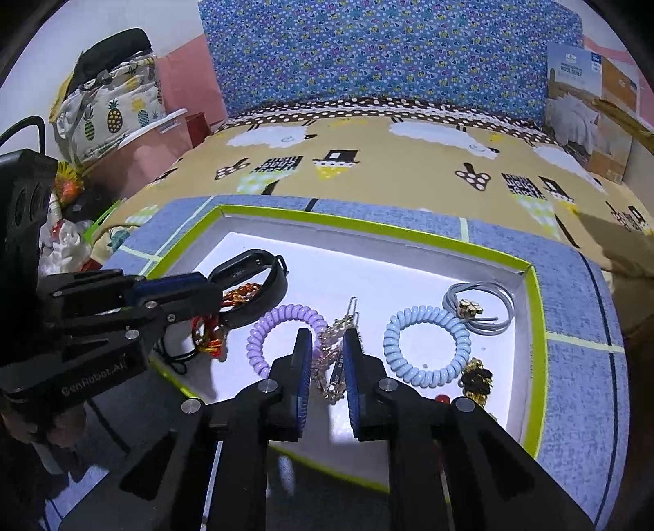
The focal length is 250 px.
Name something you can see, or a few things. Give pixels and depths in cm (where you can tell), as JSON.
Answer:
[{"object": "gold charm", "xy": [478, 309], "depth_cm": 14.0}, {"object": "light blue coil hair tie", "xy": [427, 349]}, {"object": "purple coil hair tie", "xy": [286, 339]}, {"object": "blue-grey mat", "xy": [581, 392]}, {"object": "white tray", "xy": [536, 347], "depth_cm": 10.2}]

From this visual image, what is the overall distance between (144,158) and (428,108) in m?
1.180

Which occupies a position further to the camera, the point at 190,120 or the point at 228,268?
the point at 190,120

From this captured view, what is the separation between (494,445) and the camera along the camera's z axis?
0.046 m

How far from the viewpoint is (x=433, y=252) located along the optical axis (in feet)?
0.549

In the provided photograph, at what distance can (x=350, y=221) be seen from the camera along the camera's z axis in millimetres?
184

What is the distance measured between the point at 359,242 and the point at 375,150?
1.481 ft

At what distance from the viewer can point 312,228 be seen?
202 millimetres

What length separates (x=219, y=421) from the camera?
65mm

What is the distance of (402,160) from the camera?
1.615ft

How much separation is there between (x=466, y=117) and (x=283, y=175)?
85.0 centimetres

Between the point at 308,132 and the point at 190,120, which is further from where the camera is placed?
the point at 190,120

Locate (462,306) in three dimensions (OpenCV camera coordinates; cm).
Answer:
(8.7, 2.0, 14.2)

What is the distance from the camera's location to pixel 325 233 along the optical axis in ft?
0.654

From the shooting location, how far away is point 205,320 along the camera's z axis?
0.154 metres

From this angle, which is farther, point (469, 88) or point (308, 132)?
point (469, 88)

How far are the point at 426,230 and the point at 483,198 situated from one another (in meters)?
0.260

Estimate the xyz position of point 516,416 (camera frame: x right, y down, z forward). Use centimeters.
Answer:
(10.7, 8.0, 9.2)
